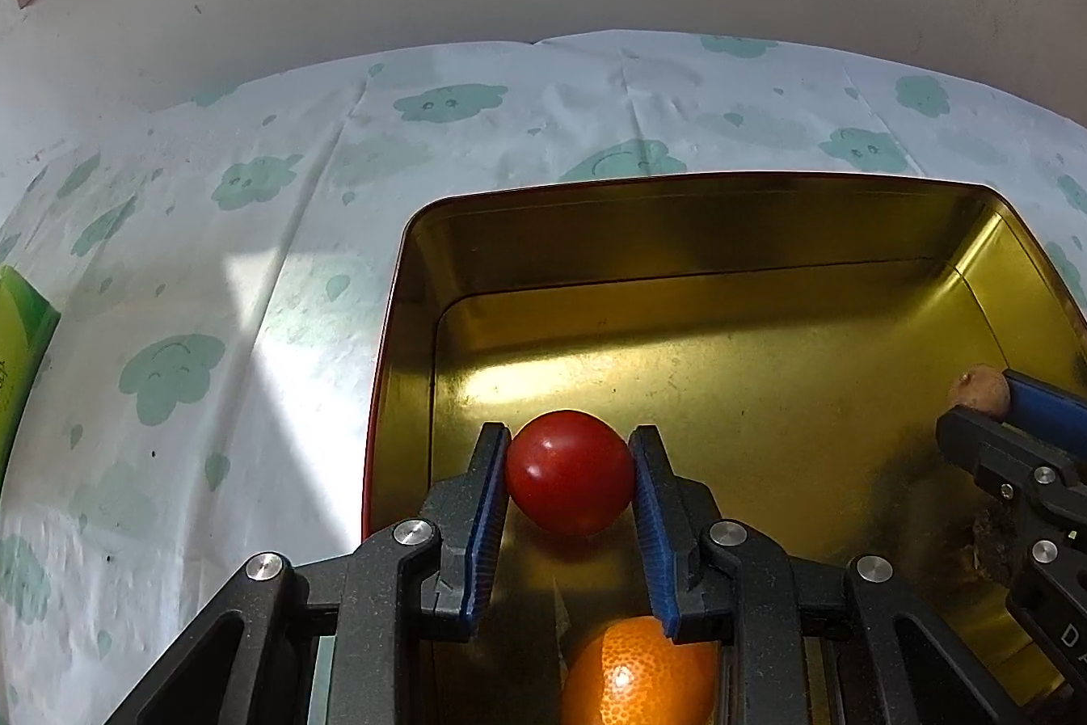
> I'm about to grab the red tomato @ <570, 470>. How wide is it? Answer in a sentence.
It's about 2.9 cm across.
